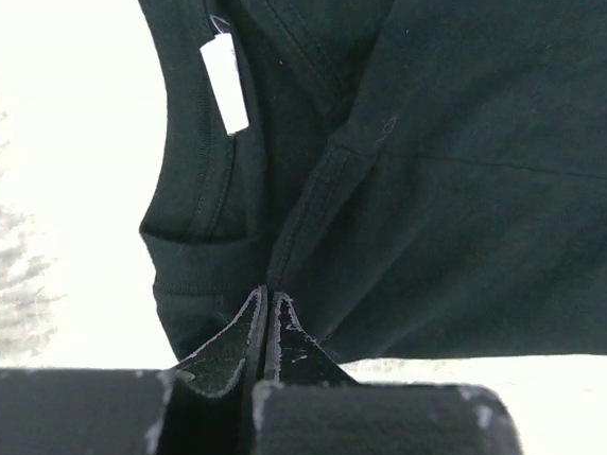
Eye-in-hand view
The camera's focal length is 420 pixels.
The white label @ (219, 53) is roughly 1.0 centimeters across.
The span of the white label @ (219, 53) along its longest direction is 3.1 centimeters.
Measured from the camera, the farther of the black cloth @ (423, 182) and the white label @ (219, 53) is the black cloth.
